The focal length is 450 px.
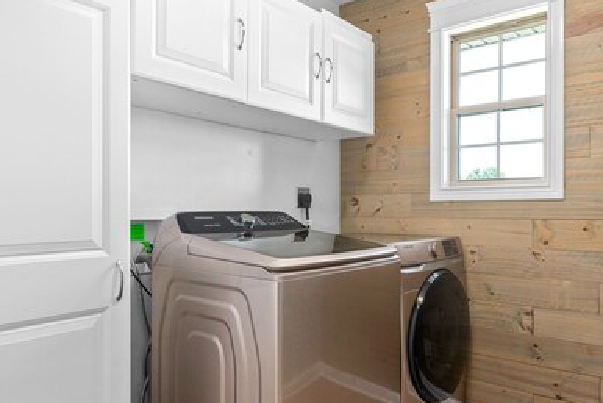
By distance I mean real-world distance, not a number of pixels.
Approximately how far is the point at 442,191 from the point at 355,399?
1.36 metres

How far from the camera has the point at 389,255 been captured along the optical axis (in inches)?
70.1

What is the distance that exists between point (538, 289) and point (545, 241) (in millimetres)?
249

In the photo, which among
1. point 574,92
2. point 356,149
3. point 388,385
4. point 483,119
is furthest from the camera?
point 356,149

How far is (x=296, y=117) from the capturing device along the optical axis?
2.27 metres

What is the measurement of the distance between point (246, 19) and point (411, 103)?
1.15m

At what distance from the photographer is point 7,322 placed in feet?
3.96

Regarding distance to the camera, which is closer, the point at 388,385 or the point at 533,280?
the point at 388,385

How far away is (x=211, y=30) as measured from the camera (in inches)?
73.7

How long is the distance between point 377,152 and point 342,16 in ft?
3.24

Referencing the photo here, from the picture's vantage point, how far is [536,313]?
7.04ft

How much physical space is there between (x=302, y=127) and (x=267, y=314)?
1393 mm

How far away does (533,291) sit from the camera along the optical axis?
7.09ft

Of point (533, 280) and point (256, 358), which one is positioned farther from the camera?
point (533, 280)

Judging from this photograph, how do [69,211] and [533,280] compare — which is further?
[533,280]

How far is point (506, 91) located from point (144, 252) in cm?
202

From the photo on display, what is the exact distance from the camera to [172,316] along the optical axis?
1679 mm

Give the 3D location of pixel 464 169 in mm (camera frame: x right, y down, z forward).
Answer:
(972, -189, 2567)

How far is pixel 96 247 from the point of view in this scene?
1.37 meters

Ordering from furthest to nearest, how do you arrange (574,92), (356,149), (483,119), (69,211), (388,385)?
(356,149) → (483,119) → (574,92) → (388,385) → (69,211)

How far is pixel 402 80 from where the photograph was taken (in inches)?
107

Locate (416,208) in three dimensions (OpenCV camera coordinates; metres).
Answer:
(0.70, 0.04, 2.65)

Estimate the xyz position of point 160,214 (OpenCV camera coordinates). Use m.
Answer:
(-0.61, 0.06, 2.10)
